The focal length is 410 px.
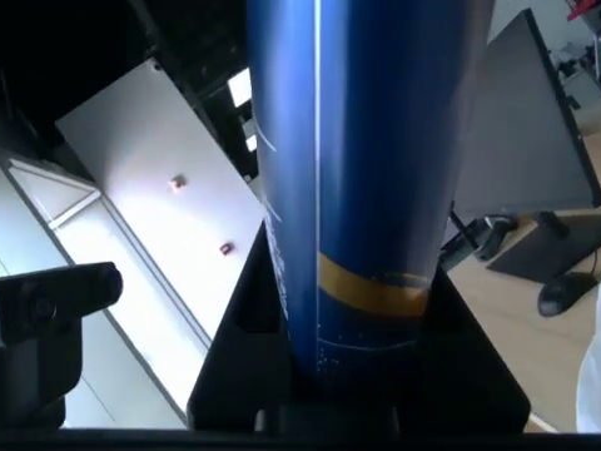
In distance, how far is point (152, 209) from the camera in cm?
313.8

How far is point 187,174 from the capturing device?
317.7 cm

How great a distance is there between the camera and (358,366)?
0.068m

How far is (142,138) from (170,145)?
0.230m

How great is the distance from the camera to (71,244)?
292.4 cm

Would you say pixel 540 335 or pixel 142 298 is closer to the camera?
pixel 540 335

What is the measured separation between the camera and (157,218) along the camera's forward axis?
313.4 centimetres

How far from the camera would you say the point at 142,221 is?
312.6 centimetres

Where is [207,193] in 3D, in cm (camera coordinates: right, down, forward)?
(-71.8, -24.7, 317.0)

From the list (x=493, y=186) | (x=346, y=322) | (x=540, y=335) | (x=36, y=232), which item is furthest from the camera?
(x=36, y=232)

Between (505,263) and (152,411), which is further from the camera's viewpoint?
(152,411)

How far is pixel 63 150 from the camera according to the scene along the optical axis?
10.437 ft

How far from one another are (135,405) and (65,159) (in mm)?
1969

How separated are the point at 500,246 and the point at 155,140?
2.828 m

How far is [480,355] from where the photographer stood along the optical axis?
2.97 inches

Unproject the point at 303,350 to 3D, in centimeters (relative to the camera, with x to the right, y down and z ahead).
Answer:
(0.1, 2.2, 7.1)

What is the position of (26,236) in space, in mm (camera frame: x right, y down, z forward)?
(-1456, 57, 2179)

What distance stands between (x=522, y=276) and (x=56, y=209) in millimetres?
2968

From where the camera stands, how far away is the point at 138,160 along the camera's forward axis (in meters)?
3.166

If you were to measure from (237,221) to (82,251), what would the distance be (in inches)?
44.15

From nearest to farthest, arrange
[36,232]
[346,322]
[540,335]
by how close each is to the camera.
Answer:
[346,322] → [540,335] → [36,232]

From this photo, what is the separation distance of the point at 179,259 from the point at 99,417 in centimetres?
118.0

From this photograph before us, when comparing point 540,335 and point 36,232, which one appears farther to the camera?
point 36,232
